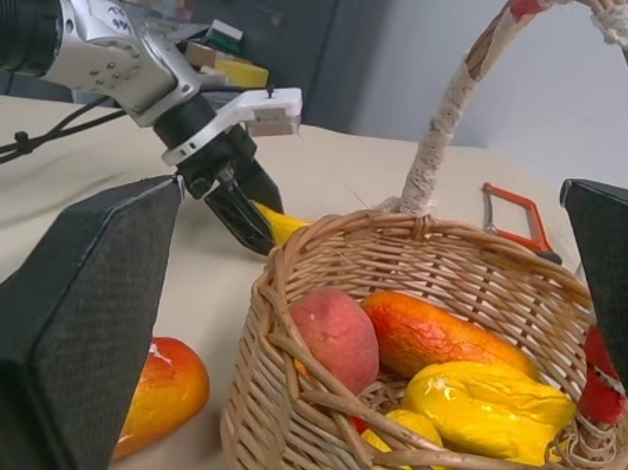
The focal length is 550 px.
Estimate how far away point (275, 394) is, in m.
0.21
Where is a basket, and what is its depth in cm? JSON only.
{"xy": [295, 448], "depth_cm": 19.9}
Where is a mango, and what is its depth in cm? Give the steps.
Position in the image: (334, 329)
Endpoints: (308, 295), (375, 379)
Size in the image = sqrt((375 - 308)^2 + (379 - 295)^2) = 107 px
True size: about 5.7 cm
Distance = focal length * true size / size in the image = 550 * 5.7 / 107 = 29.3 cm
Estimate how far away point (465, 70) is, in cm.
30.7
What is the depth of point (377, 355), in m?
0.30
